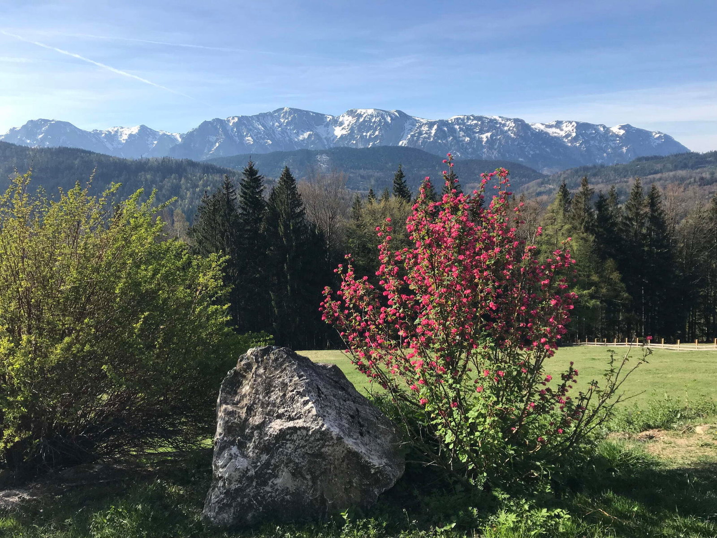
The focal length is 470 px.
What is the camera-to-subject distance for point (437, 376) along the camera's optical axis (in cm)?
648

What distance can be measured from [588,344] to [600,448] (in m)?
38.9

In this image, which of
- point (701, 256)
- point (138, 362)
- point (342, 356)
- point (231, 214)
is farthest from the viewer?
point (701, 256)

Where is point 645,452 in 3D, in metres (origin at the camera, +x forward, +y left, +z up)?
(8.00, -4.93, -3.14)

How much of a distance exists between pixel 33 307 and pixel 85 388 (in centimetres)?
171

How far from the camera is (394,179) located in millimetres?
61562

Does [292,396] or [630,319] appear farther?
[630,319]

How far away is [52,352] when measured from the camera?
765 cm

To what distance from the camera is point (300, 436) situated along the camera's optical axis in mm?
6457

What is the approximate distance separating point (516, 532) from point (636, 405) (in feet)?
22.7

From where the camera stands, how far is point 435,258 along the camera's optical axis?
263 inches

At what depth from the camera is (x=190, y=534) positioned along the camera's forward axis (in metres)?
6.25

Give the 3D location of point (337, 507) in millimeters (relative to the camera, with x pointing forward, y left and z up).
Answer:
(6379, 285, -3268)

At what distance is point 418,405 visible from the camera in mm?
7559

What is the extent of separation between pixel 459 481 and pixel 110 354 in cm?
616

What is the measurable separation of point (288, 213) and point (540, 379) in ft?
137

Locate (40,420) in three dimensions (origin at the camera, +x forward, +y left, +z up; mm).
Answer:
(8055, 5498, -2623)

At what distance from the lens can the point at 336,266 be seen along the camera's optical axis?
49750 millimetres

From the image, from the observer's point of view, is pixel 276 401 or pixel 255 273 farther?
pixel 255 273

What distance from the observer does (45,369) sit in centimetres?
767

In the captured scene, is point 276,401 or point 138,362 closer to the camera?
point 276,401

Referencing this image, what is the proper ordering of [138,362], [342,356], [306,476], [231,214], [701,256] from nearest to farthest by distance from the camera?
[306,476], [138,362], [342,356], [231,214], [701,256]

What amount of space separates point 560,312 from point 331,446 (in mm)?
3596
